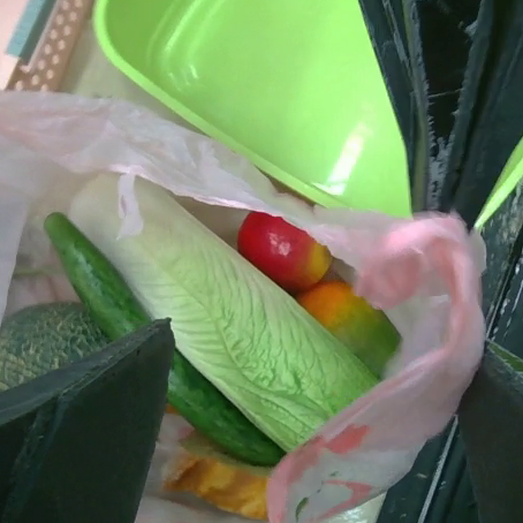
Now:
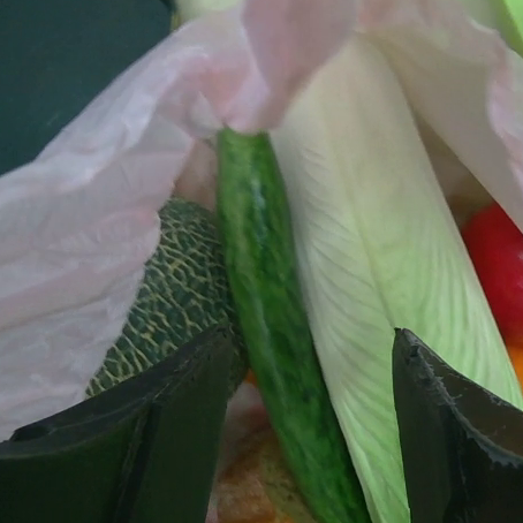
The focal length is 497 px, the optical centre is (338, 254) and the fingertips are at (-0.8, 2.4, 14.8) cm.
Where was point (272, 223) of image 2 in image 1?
[101, 275]
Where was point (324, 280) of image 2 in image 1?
[150, 296]
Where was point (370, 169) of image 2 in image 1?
[149, 229]
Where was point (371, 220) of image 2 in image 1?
[159, 251]
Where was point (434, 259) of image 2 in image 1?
[205, 254]
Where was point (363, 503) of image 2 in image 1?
[248, 421]
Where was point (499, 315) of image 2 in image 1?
[266, 270]
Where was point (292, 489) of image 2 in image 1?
[196, 434]
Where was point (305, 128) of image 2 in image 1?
[105, 226]
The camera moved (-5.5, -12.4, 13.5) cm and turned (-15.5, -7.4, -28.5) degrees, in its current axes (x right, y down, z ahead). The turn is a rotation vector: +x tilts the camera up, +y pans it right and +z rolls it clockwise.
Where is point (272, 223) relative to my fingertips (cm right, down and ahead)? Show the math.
Same point in image 1: (101, 275)
Lens distortion: small
Corrected for the turn = (101, 275) rotated by (15.5, 7.4, 28.5) degrees = (215, 44)
Shift in y = 44 − 223 = -179 px
Pixels from centre = 44 − 254 = -210 px
Depth = (focal length × move down − pixels from centre × move ahead) / shift = (497 × (-12.4) − (-210) × 13.5) / (-179) = (-6162.8 − (-2835)) / (-179) = -3327.8 / (-179) = 18.6 cm
Right of the camera = (x − centre x) × depth / focal length = (272 − 338) × 18.6 / 497 = -2.5 cm
Down from the camera = (y − centre y) × depth / focal length = (223 − 254) × 18.6 / 497 = -1.2 cm
From the fingertips = (right, down, depth) − fingertips = (-2.5, -1.2, 18.6) − (-0.8, 2.4, 14.8) = (-1.7, -3.6, 3.8) cm
Between the fingers? no
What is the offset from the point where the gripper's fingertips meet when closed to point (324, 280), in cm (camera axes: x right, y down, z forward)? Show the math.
Same point in image 1: (150, 296)
Lens distortion: small
Corrected for the turn = (150, 296) rotated by (15.5, 7.4, 28.5) degrees = (248, 87)
Shift in y = 87 − 280 = -193 px
Pixels from centre = 87 − 254 = -167 px
Depth = (focal length × move down − pixels from centre × move ahead) / shift = (497 × (-12.4) − (-167) × 13.5) / (-193) = (-6162.8 − (-2254.5)) / (-193) = -3908.3 / (-193) = 20.3 cm
Right of the camera = (x − centre x) × depth / focal length = (324 − 338) × 20.3 / 497 = -0.6 cm
Down from the camera = (y − centre y) × depth / focal length = (280 − 254) × 20.3 / 497 = 1.1 cm
From the fingertips = (right, down, depth) − fingertips = (-0.6, 1.1, 20.3) − (-0.8, 2.4, 14.8) = (0.2, -1.3, 5.5) cm
Between the fingers? no
